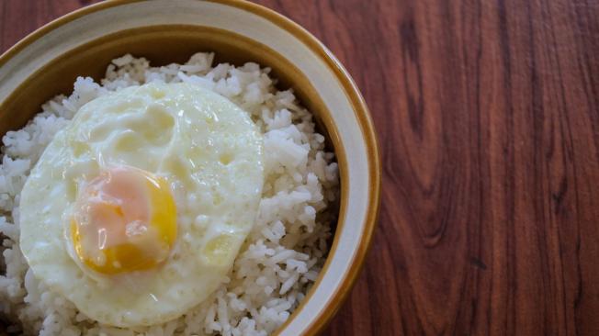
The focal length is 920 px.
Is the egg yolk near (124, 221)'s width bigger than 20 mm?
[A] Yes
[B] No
[A]
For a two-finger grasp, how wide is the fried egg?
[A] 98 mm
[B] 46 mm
[A]
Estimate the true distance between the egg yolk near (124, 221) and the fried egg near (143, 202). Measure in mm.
10 mm
